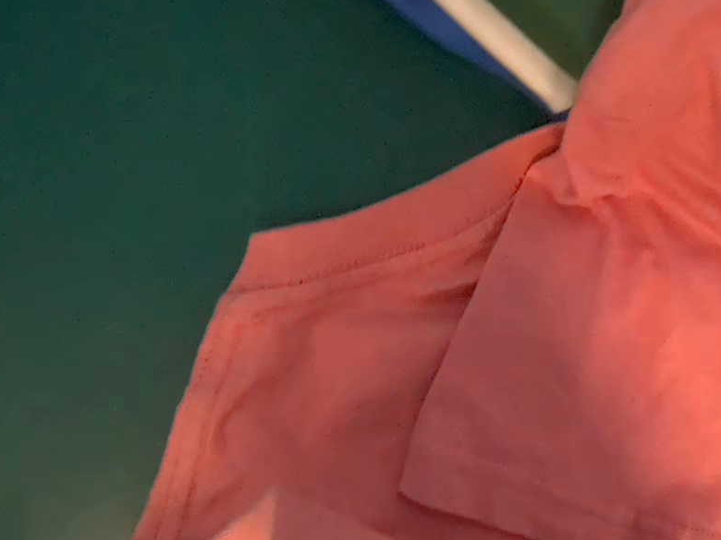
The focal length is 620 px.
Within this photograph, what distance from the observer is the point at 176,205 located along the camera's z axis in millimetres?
248

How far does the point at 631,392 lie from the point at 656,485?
0.115 ft

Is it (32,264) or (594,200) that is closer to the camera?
(594,200)

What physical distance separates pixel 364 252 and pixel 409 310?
0.084ft

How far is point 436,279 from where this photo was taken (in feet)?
0.762

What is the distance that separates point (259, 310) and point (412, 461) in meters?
0.073

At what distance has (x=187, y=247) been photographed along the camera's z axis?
0.247m

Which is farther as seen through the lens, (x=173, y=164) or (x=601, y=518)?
(x=173, y=164)

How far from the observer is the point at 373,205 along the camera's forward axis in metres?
0.232

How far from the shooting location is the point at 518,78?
215mm

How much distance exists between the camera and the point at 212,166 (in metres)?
0.247

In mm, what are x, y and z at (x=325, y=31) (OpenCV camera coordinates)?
(-10, -82, 245)

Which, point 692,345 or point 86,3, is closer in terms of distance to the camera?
point 692,345

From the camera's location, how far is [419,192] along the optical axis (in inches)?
9.08

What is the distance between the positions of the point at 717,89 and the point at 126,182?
20.3 cm

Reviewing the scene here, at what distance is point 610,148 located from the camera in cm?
19.9

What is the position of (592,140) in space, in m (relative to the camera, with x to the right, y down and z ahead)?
(0.077, -0.041, 0.196)

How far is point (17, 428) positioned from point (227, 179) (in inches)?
4.07

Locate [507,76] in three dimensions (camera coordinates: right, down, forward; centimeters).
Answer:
(5.3, -6.6, 22.2)

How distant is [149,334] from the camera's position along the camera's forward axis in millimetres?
247
